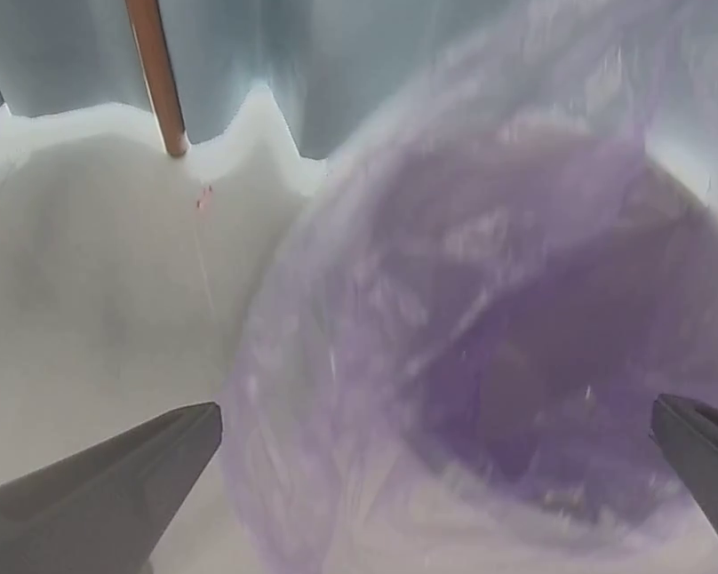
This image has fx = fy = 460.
distance camera to the spot at pixel (89, 298) (m): 0.412
the spot at pixel (225, 197) observed depth (m): 0.480
which farther the spot at pixel (210, 318) or the spot at pixel (243, 136): spot at pixel (243, 136)
the spot at pixel (276, 141) depth from viewpoint (m): 0.526
